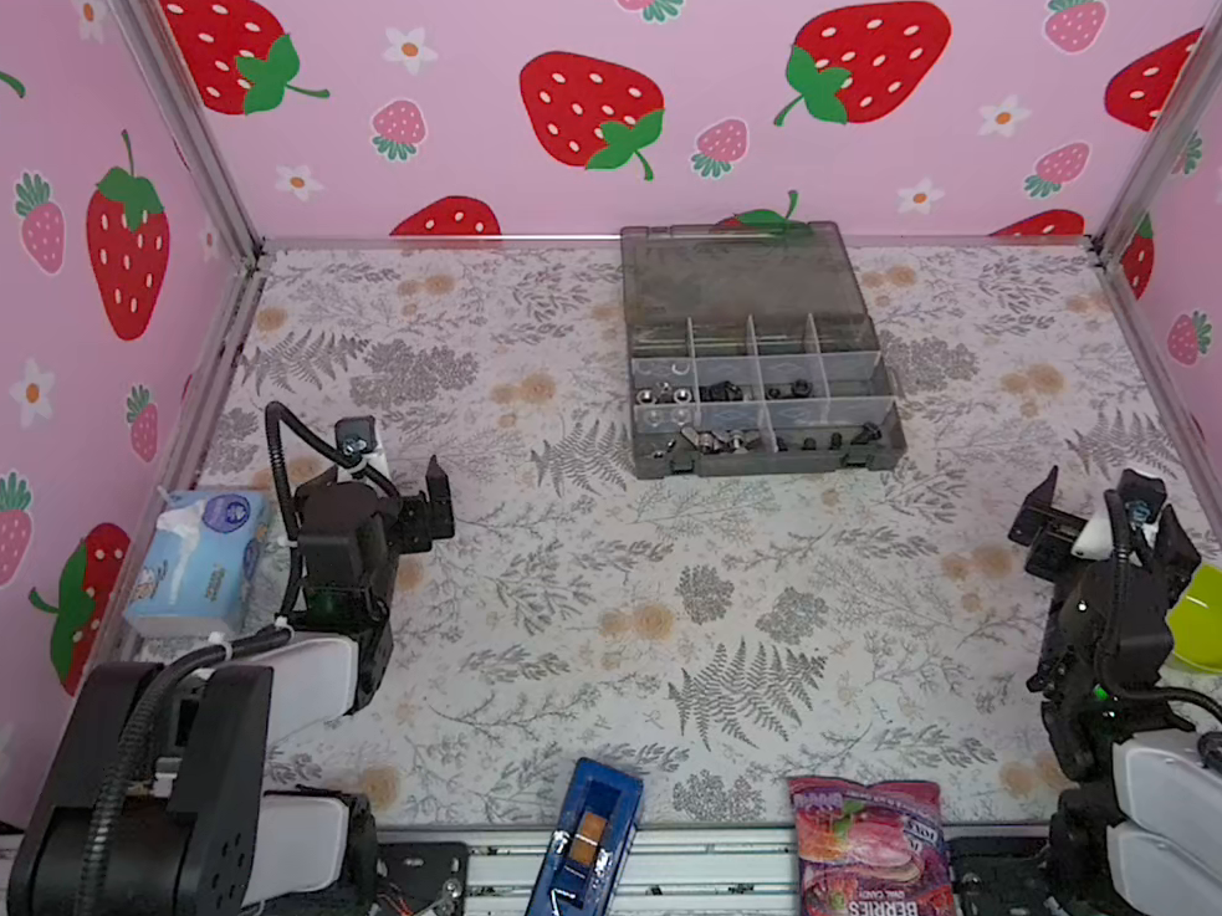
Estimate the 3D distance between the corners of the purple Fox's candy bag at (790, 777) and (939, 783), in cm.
12.9
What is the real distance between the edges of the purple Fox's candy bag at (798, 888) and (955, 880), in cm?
12.7
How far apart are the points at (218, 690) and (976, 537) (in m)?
0.759
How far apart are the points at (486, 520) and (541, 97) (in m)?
0.507
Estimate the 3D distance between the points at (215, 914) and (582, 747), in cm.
44.1
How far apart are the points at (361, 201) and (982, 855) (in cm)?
100.6
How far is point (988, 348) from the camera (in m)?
1.130
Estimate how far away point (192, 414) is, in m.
1.113
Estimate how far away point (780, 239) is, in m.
1.262
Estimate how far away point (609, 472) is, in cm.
101.6
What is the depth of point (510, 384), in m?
1.089
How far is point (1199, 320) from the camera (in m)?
1.088
